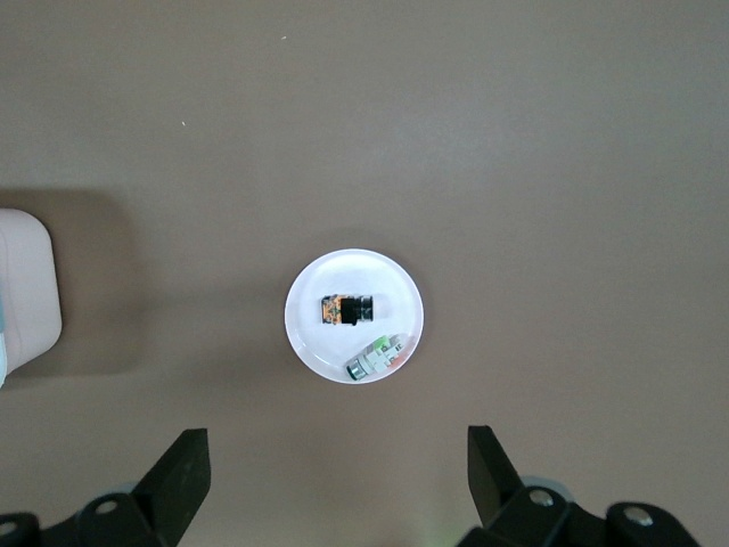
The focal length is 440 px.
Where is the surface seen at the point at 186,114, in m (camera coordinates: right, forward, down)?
(-0.232, 0.562, -0.206)

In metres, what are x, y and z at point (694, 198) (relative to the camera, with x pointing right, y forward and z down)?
(0.433, 0.577, -0.101)

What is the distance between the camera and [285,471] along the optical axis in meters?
0.641

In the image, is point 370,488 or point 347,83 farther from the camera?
point 370,488

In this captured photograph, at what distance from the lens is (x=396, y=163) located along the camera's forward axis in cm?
57.1

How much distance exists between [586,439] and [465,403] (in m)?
0.186

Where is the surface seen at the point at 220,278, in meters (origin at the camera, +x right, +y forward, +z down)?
(-0.198, 0.597, 0.004)

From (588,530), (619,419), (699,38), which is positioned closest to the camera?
(588,530)

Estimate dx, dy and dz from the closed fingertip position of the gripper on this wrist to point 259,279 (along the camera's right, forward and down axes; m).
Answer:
(-0.135, 0.433, -0.054)

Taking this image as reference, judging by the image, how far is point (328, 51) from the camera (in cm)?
54.9

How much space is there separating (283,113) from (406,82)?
0.528 ft

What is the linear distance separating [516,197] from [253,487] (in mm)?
555

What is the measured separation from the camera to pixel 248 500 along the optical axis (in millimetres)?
649

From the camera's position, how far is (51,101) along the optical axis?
1.835 ft

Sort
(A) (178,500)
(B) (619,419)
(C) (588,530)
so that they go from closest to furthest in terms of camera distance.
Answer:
(C) (588,530) → (A) (178,500) → (B) (619,419)

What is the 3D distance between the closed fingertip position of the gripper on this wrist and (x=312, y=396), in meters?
0.477

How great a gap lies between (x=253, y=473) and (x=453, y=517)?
1.000ft

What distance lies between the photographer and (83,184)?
0.576 metres

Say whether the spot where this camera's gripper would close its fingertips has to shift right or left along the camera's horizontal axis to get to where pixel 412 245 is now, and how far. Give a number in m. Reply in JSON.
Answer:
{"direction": "right", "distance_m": 0.072}

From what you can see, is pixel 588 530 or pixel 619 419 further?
pixel 619 419

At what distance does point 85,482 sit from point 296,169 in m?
0.555

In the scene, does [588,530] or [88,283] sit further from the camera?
[88,283]

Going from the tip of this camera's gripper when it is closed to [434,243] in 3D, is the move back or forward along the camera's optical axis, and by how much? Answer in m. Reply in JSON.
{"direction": "forward", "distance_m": 0.424}

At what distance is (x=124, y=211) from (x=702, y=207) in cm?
76.7

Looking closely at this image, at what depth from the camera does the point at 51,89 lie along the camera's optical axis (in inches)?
21.92

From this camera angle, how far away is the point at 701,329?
1.988 ft

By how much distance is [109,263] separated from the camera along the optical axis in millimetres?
593
